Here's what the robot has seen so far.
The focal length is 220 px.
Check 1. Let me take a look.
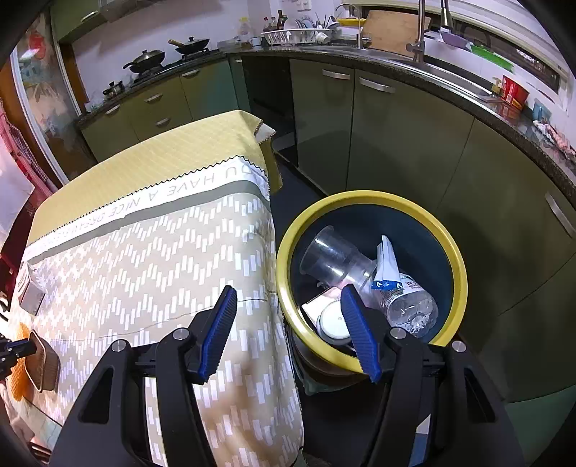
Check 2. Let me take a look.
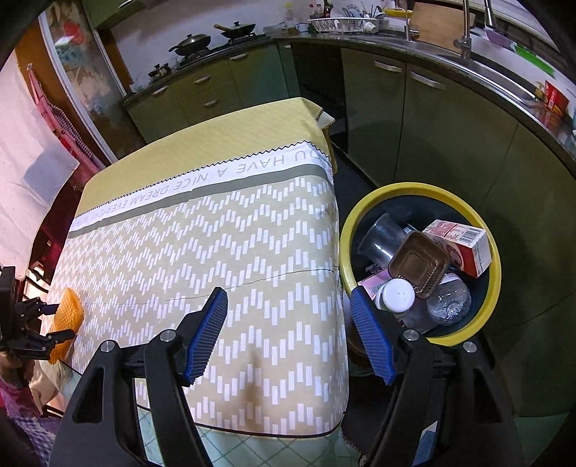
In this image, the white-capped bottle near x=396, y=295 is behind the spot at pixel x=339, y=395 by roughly 64 mm.
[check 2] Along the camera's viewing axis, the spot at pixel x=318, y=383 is 143 mm out.
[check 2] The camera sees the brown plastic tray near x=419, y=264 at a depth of 246 mm.
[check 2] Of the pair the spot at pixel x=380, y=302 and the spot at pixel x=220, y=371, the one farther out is the spot at pixel x=380, y=302.
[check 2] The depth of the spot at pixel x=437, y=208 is 285 mm.
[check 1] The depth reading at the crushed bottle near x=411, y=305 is 212 mm.
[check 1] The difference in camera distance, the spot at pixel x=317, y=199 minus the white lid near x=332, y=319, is 1018 mm.
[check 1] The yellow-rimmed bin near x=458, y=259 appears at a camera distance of 215 mm.
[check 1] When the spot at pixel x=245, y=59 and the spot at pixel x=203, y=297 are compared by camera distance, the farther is the spot at pixel x=245, y=59.
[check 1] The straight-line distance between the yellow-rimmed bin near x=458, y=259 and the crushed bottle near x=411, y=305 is 89 mm.
